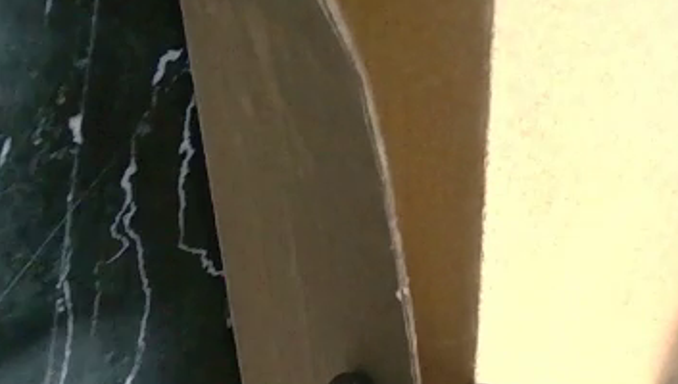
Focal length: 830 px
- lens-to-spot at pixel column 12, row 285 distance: 5.4 inches
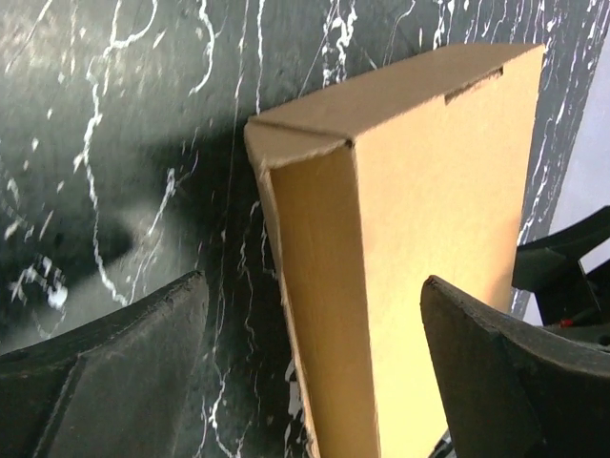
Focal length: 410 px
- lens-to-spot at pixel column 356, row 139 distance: 5.5 inches
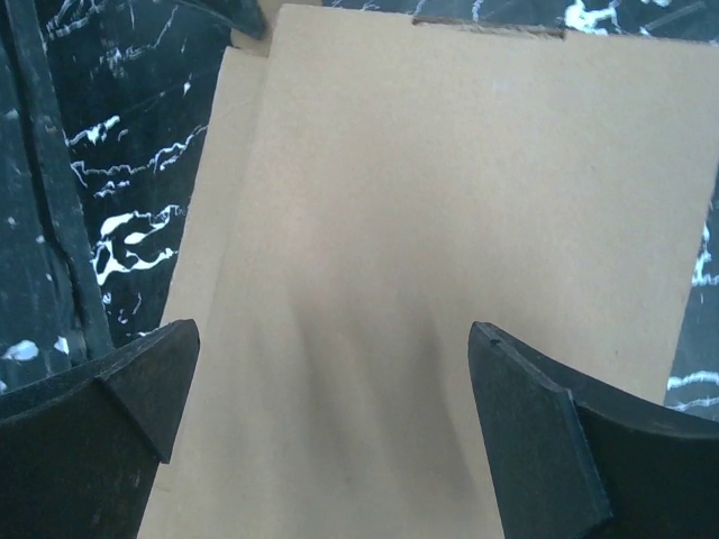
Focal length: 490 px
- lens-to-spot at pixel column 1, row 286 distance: 13.1 inches
